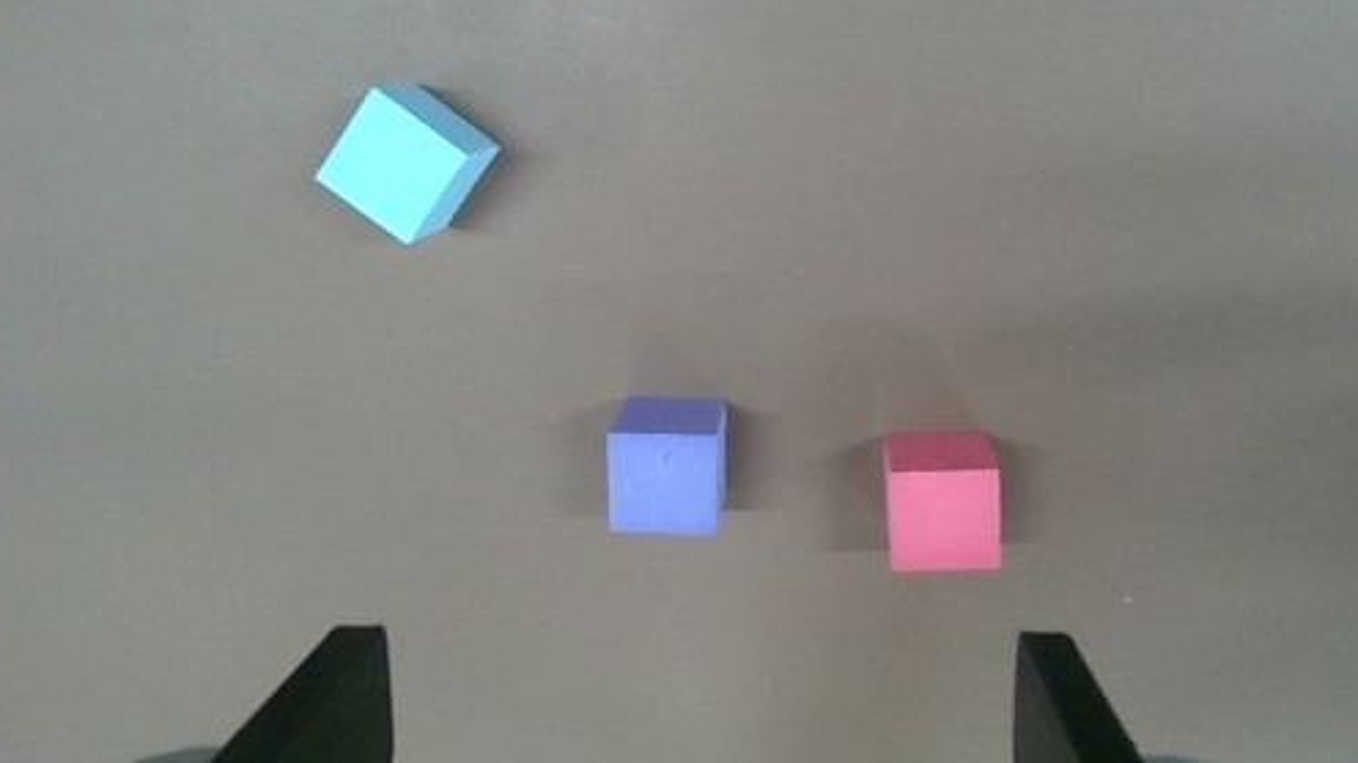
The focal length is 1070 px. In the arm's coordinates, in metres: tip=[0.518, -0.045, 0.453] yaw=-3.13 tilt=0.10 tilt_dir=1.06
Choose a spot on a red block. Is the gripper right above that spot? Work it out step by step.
Red block: at (942, 500)
Where the gripper would land: (791, 258)
Error right in the picture ≈ 0.082 m
Error up in the picture ≈ -0.126 m
Picture right, in the arm's axes = (cos(yaw), sin(yaw)) = (cos(-3.13), sin(-3.13)) = (-1.000, -0.012)
Picture up, in the arm's axes = (-sin(yaw), cos(yaw)) = (0.012, -1.000)
Move = error right × picture right + error up × picture up = 0.082 × (-1.000, -0.012) + (-0.126) × (0.012, -1.000) = (-0.084, 0.125) m
Goal = tip + move = (0.518, -0.045) + (-0.084, 0.125) = (0.434, 0.080) m
Length of the move = √((-0.084)² + 0.125²) = 0.151 m
Lined up (within 0.02 m)? 0.151 ≥ 0.02, so no
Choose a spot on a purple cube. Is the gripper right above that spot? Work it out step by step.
Purple cube: at (668, 459)
Where the gripper would land: (791, 258)
Error right in the picture ≈ -0.068 m
Error up in the picture ≈ -0.102 m
Picture right, in the arm's axes = (cos(yaw), sin(yaw)) = (cos(-3.13), sin(-3.13)) = (-1.000, -0.012)
Picture up, in the arm's axes = (-sin(yaw), cos(yaw)) = (0.012, -1.000)
Move = error right × picture right + error up × picture up = -0.068 × (-1.000, -0.012) + (-0.102) × (0.012, -1.000) = (0.067, 0.103) m
Goal = tip + move = (0.518, -0.045) + (0.067, 0.103) = (0.585, 0.058) m
Length of the move = √(0.067² + 0.103²) = 0.123 m
Lined up (within 0.02 m)? 0.123 ≥ 0.02, so no
